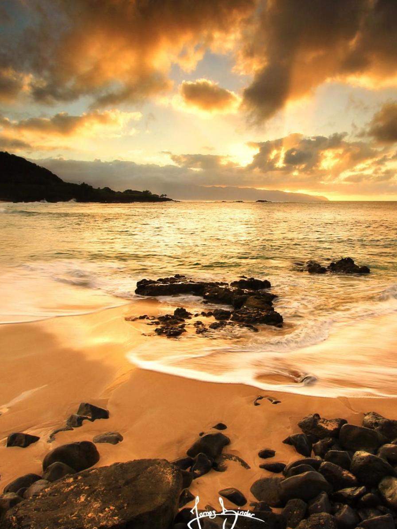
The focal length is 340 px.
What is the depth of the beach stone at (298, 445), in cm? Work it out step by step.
Edges: (285, 438), (310, 455)
Actual size ≈ 26.3 cm
Size in pixels = √((310 - 285)² + (455 - 438)²) = 30 px
Depth = focal length × actual size / size in pixels = 340 × 26.3 / 30 = 298.1 cm
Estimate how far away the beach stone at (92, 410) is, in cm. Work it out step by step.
Edges: (78, 406), (109, 417)
Actual size ≈ 32.4 cm
Size in pixels = √((109 - 78)² + (417 - 406)²) = 33 px
Depth = focal length × actual size / size in pixels = 340 × 32.4 / 33 = 333.8 cm
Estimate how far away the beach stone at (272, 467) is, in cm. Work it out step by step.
Edges: (258, 466), (286, 466)
Actual size ≈ 21.6 cm
Size in pixels = 286 - 258 = 28 px
Depth = focal length × actual size / size in pixels = 340 × 21.6 / 28 = 262.3 cm
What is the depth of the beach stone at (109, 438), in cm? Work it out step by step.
Edges: (93, 438), (123, 438)
Actual size ≈ 26.9 cm
Size in pixels = 123 - 93 = 30 px
Depth = focal length × actual size / size in pixels = 340 × 26.9 / 30 = 304.9 cm
